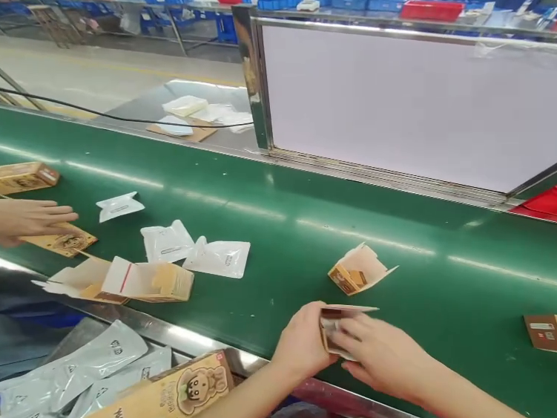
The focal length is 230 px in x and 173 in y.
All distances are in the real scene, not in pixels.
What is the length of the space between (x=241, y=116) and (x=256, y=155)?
0.34 m

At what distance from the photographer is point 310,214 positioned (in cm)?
95.6

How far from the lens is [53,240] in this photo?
1.830 ft

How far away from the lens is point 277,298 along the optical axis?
51.4 cm

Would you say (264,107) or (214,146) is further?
(214,146)

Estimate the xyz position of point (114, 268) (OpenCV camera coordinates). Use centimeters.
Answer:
(-26.7, 12.9, 41.5)

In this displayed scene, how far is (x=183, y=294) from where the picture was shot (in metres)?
0.50

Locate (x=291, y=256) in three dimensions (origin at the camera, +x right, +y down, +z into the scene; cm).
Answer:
(3.3, 15.0, 57.2)

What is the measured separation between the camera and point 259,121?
68.3 centimetres

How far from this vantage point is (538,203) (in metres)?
0.62

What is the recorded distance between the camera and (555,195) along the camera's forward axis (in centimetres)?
57.7

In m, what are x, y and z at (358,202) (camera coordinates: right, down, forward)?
(0.288, -0.033, 0.824)

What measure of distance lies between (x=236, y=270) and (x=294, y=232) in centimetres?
18.4

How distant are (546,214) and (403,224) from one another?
0.40 meters

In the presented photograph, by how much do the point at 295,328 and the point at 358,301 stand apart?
8.51 inches

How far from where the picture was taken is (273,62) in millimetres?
585

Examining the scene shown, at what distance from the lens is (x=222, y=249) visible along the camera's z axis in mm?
573

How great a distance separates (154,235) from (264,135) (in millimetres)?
488

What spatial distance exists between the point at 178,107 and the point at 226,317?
1.12m
